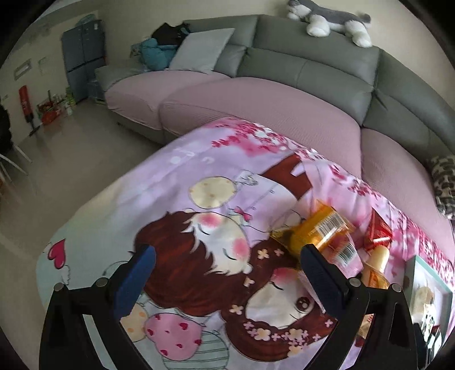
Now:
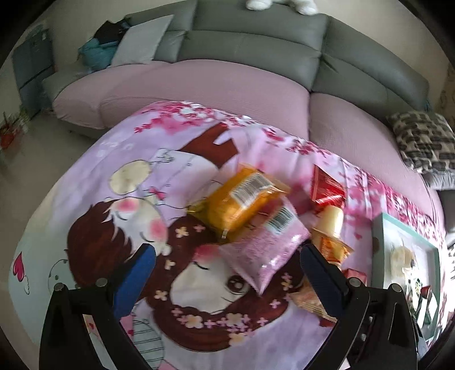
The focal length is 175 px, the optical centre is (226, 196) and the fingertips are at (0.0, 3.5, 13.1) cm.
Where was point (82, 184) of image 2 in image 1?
[153, 187]
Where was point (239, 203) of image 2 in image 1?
[322, 236]
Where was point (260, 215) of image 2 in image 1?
[328, 247]
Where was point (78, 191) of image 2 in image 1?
[149, 194]
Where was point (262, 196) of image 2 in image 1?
[336, 232]
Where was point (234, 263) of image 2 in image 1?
[308, 287]
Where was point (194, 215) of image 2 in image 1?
[277, 240]
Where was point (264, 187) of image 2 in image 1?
[340, 225]
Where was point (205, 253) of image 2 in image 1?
[281, 275]
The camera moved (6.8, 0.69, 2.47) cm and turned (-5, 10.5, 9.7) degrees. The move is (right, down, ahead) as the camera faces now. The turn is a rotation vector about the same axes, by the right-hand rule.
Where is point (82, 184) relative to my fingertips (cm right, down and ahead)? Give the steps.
Match in image 1: (153, 187)
Lens distortion: too large to triangulate
Depth by eye ≈ 20.5 cm
Right of the camera ≈ -22.7 cm
Down from the camera ≈ -1.8 cm
From the fingertips = (right, down, depth) - fingertips = (-22.7, -1.8, 20.5) - (0.0, 3.5, 13.1) = (-22.7, -5.3, 7.4) cm
Is that point where the fingertips would close? no
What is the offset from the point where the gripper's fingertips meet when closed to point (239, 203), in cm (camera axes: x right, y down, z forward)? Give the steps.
Match in image 1: (322, 236)
Lens distortion: too large to triangulate
Depth by eye ≈ 17.3 cm
Right of the camera = (x - centre x) * depth / focal length = (239 - 226) * 17.3 / 175 = 1.3 cm
Down from the camera = (y - centre y) * depth / focal length = (203 - 196) * 17.3 / 175 = 0.7 cm
From the fingertips = (right, down, depth) - fingertips = (1.3, 0.7, 17.3) - (0.0, 3.5, 13.1) = (1.3, -2.8, 4.2) cm
Is that point where the fingertips would close? no
